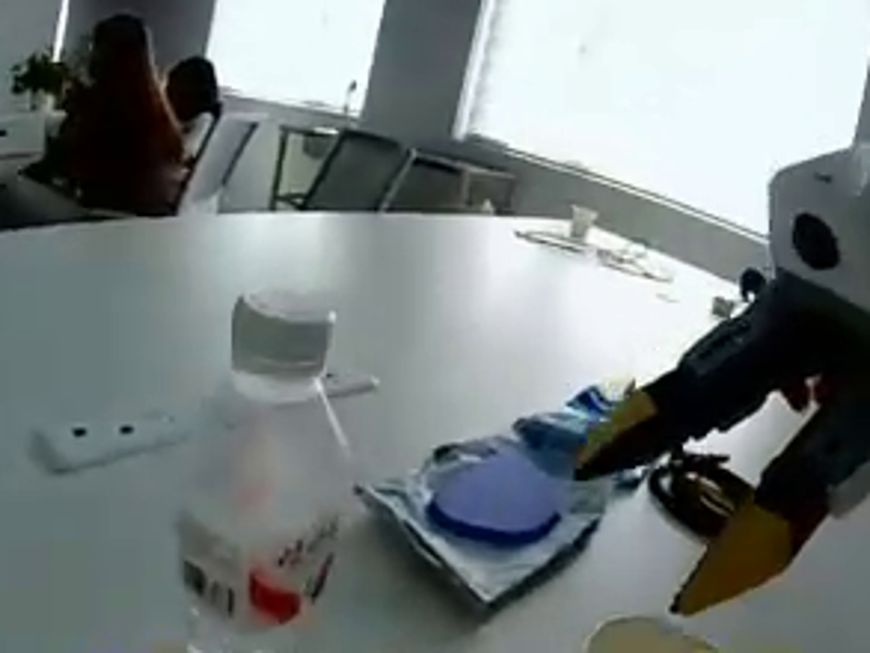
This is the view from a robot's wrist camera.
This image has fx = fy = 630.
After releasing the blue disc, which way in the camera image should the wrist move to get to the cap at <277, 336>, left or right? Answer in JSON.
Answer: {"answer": "left"}
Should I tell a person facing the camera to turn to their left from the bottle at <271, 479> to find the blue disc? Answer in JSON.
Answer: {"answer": "yes"}
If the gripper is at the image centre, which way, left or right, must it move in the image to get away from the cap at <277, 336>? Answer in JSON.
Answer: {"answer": "right"}
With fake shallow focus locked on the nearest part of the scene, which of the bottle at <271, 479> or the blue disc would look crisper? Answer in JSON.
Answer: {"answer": "the bottle"}
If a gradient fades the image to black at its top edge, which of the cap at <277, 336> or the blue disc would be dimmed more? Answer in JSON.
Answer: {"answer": "the cap"}
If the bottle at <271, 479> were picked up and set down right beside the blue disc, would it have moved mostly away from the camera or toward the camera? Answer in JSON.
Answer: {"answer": "away from the camera"}
